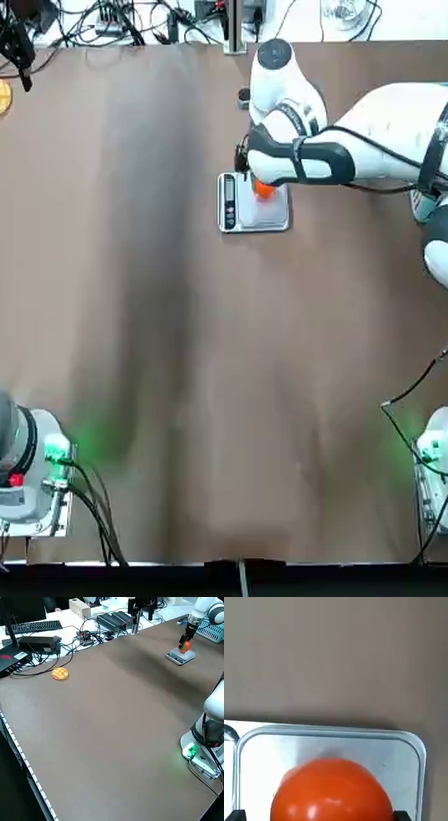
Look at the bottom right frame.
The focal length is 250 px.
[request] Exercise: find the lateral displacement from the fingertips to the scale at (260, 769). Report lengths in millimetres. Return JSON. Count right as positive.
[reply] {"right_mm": -50}
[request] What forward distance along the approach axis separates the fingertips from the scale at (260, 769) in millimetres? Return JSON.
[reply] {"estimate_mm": 41}
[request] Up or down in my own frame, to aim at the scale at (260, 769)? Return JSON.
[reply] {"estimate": "up"}
